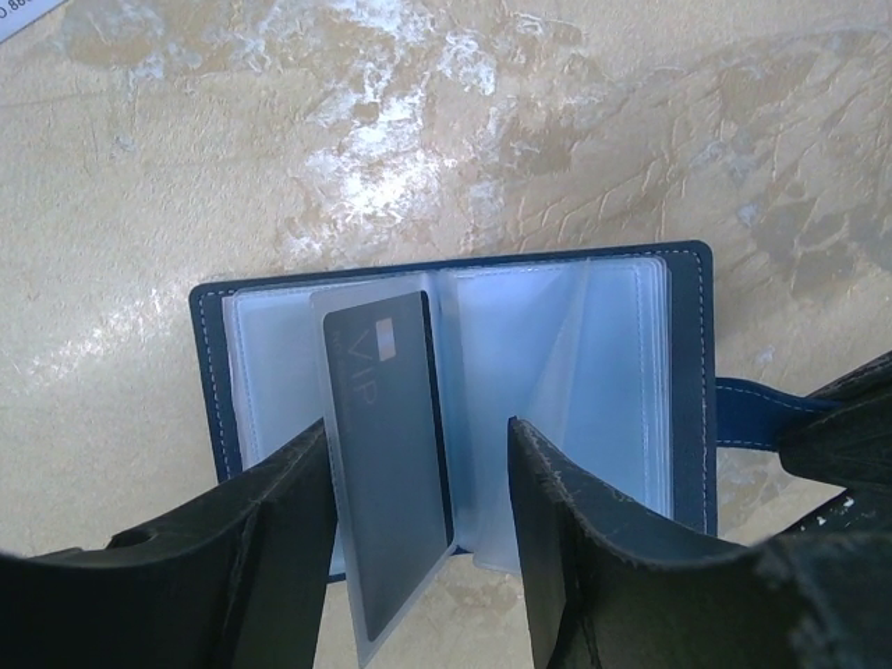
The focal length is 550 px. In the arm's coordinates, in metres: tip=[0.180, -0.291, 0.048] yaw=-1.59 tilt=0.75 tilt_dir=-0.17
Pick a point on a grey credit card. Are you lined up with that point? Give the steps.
Grey credit card: at (379, 342)
Spot straight below the gripper: (421, 420)
Offset right in the picture: about -0.012 m
Offset up in the picture: about 0.024 m
Picture right, in the arm's axes = (cos(yaw), sin(yaw)) = (cos(-1.59), sin(-1.59)) = (-0.019, -1.000)
Picture up, in the arm's axes = (-sin(yaw), cos(yaw)) = (1.000, -0.019)
Move = offset right * picture right + offset up * picture up = -0.012 * (-0.019, -1.000) + 0.024 * (1.000, -0.019) = (0.024, 0.012) m
Target = tip + move = (0.180, -0.291) + (0.024, 0.012) = (0.204, -0.279) m
Distance to move = sqrt(0.024^2 + 0.012^2) = 0.027 m
Lined up (within 0.02 m)? 0.027 >= 0.02, so no
